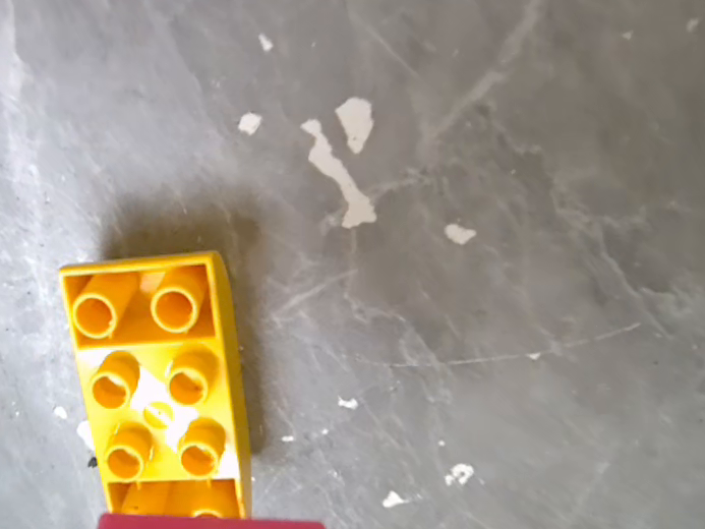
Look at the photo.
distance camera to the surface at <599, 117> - 150 mm
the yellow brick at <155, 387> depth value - 137 mm
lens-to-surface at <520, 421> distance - 170 mm
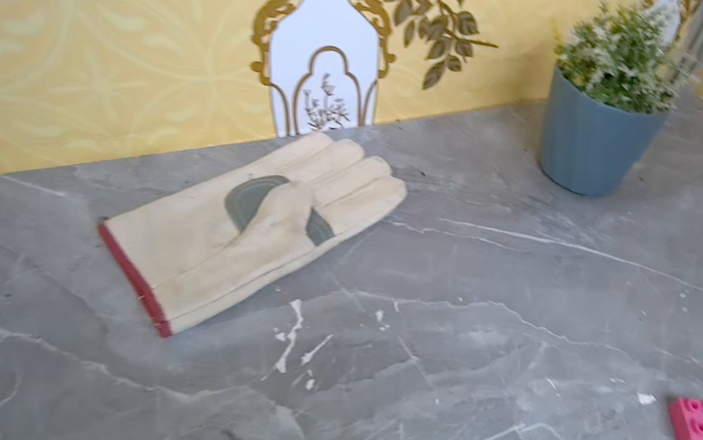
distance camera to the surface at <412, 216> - 462 mm
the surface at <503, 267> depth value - 414 mm
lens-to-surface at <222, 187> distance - 471 mm
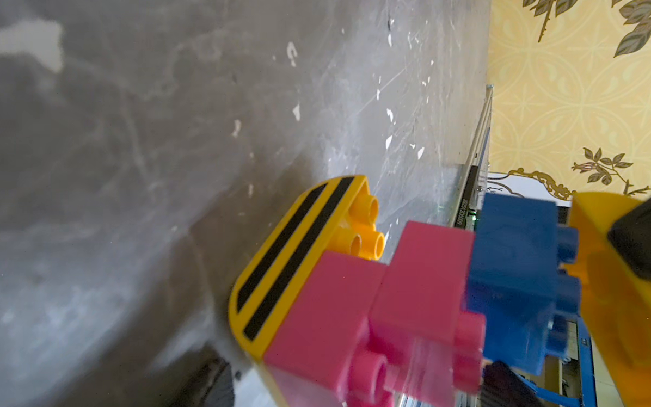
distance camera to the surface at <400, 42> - 187 mm
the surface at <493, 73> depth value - 608 mm
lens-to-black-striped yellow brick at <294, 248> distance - 104 mm
